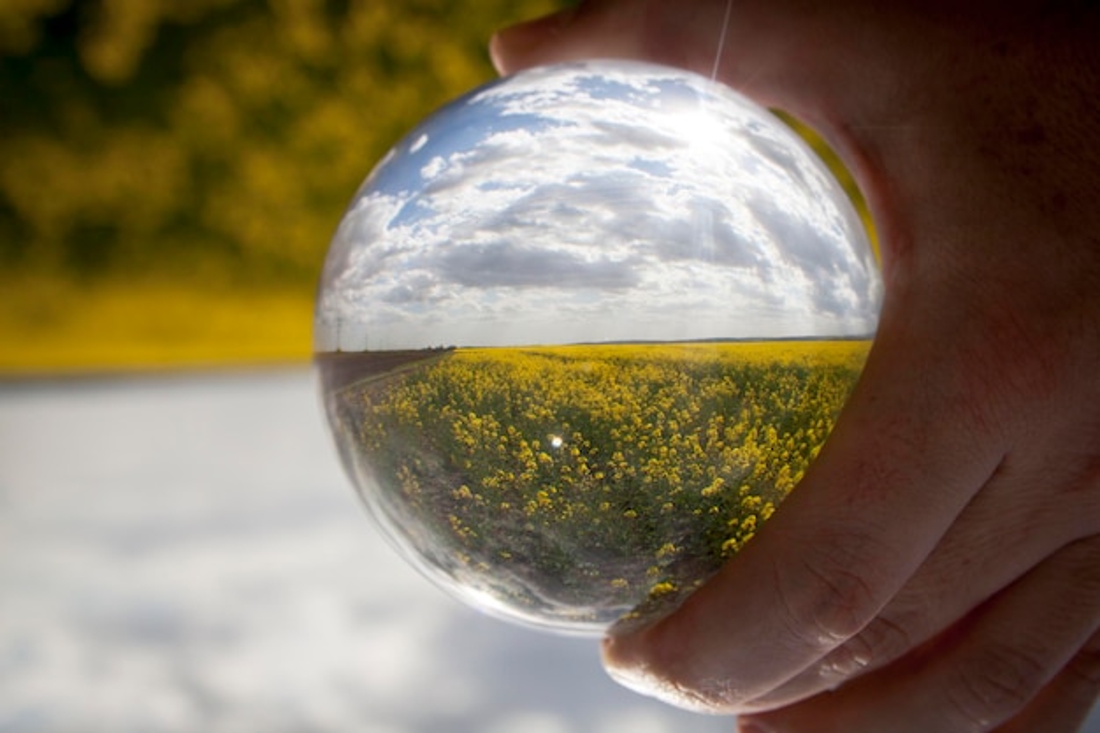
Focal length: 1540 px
Edge to edge, how wide is the crystal ball at (x=589, y=336) (mm)?
80
How far from the camera would you say the crystal ball at (x=589, y=336) is (mm)?
206
